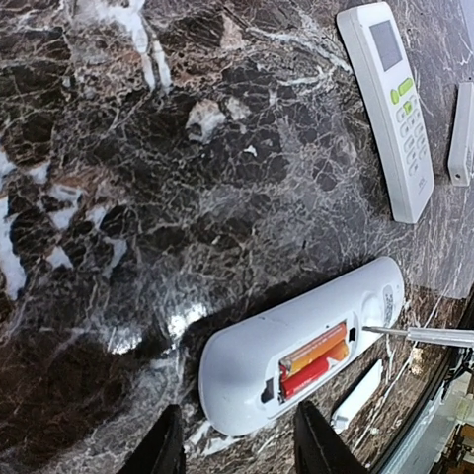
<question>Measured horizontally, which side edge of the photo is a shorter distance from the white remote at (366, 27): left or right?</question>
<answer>right</answer>
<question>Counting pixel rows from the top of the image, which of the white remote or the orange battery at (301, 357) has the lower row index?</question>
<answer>the white remote</answer>
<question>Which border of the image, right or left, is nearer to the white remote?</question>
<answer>right</answer>
